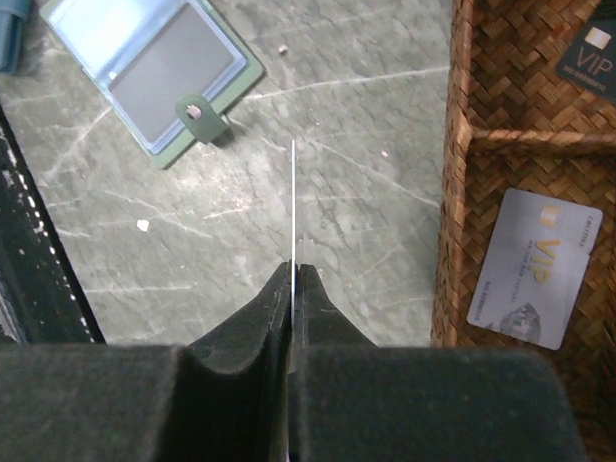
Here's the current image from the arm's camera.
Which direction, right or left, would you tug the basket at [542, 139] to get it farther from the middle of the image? right
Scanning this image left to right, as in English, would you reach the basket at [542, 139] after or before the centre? after
